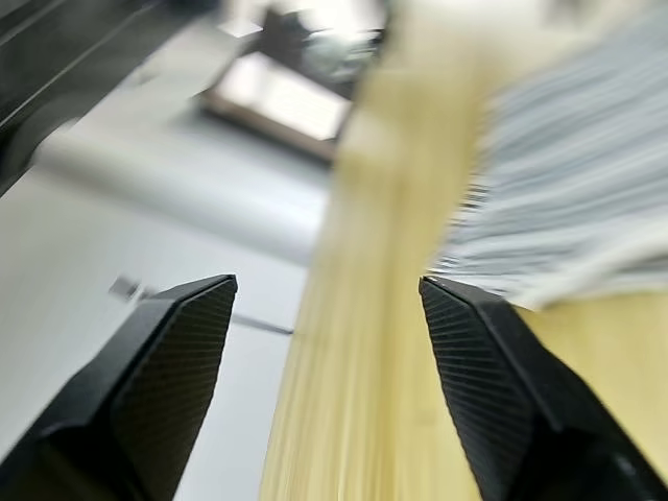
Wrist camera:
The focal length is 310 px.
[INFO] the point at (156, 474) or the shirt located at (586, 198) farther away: the shirt located at (586, 198)
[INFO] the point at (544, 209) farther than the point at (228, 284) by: 153 mm
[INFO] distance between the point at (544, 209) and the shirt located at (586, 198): 31 mm
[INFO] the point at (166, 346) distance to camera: 63 mm
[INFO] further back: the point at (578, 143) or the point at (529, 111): the point at (529, 111)
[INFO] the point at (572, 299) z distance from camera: 201 mm
